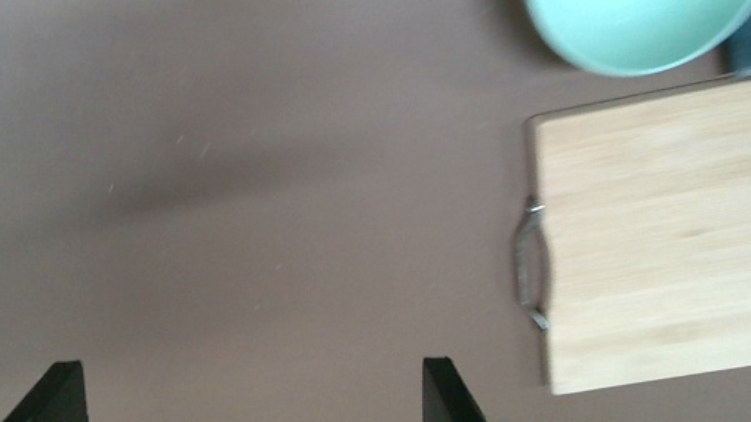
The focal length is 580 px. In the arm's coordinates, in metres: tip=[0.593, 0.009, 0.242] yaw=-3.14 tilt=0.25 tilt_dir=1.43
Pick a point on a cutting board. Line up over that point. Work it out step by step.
Cutting board: pixel (651, 185)
Where the gripper would land: (286, 120)
Error right in the image ≈ 0.254 m
Error up in the image ≈ -0.046 m
Image right, in the arm's axes = (cos(yaw), sin(yaw)) = (cos(-3.14), sin(-3.14)) = (-1.000, -0.002)
Image up, in the arm's axes = (-sin(yaw), cos(yaw)) = (0.002, -1.000)
Move = error right · image right + error up · image up = 0.254 · (-1.000, -0.002) + (-0.046) · (0.002, -1.000) = (-0.254, 0.045) m
New position = tip + move = (0.593, 0.009) + (-0.254, 0.045) = (0.339, 0.054) m
Distance to move = √((-0.254)² + 0.045²) = 0.258 m
Lined up to begin with (within 0.02 m)? 0.258 ≥ 0.02, so no
